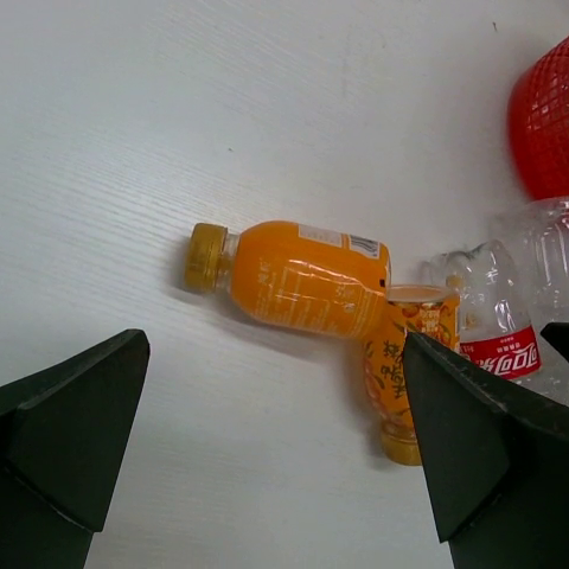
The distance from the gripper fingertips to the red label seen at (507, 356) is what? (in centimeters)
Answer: ~24.2 centimeters
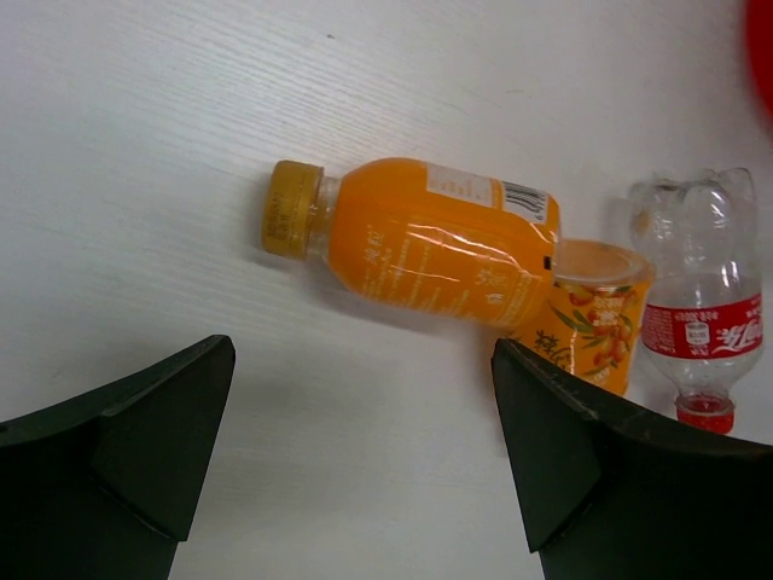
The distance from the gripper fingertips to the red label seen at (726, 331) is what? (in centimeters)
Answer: ~21.3 centimeters
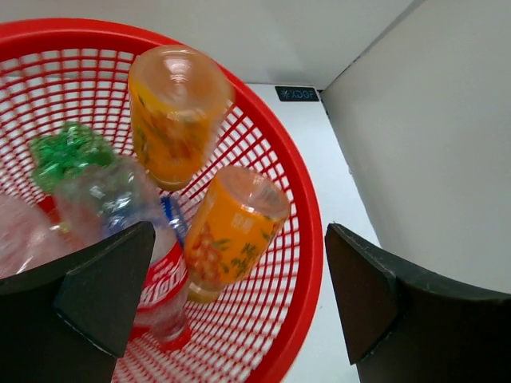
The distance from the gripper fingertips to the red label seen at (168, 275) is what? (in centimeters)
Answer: ~10.8 centimeters
